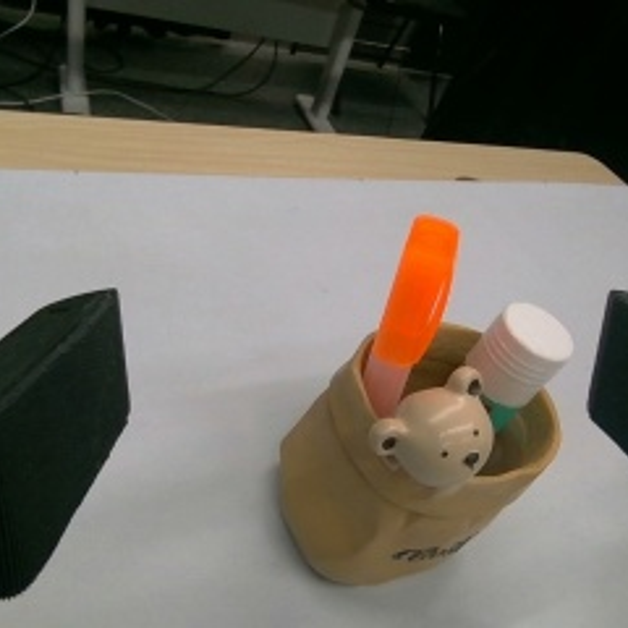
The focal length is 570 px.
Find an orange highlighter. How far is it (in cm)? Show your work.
Pixel: (414, 296)
Edges: (385, 310), (438, 327)
Apparent size = sqrt((438 - 385)^2 + (327 - 310)^2) = 56 px
Real size: about 1.5 cm
Depth = focal length * real size / apparent size = 570 * 1.5 / 56 = 15.3 cm
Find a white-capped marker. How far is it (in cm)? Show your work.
Pixel: (519, 346)
Edges: (482, 335), (538, 386)
Apparent size = sqrt((538 - 482)^2 + (386 - 335)^2) = 76 px
Real size: about 2.4 cm
Depth = focal length * real size / apparent size = 570 * 2.4 / 76 = 18.0 cm
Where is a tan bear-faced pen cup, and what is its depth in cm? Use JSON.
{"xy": [383, 522], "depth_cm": 18.2}
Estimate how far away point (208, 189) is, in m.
0.362
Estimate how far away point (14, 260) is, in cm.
27.5
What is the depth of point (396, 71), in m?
2.315
